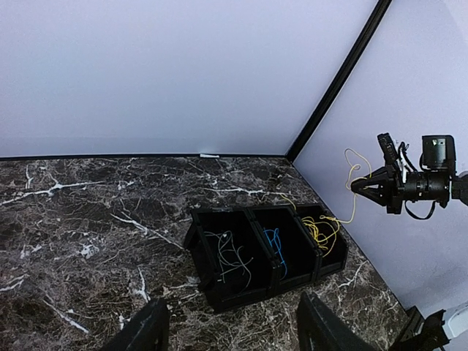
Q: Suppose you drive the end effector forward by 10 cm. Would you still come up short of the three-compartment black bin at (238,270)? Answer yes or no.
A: yes
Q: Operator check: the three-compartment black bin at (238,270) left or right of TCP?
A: right
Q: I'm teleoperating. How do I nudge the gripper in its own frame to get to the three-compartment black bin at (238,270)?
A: right 1.5 cm, down 26.8 cm, forward 28.7 cm
